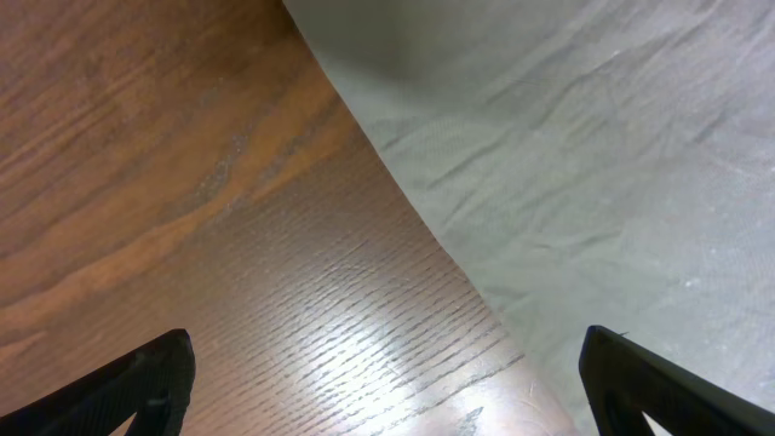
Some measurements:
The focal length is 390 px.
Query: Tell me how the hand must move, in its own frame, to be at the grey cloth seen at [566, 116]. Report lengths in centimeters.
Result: The gripper should go 9cm to the right, 4cm up and 12cm forward.
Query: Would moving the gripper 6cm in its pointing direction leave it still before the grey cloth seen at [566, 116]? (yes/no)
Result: Yes.
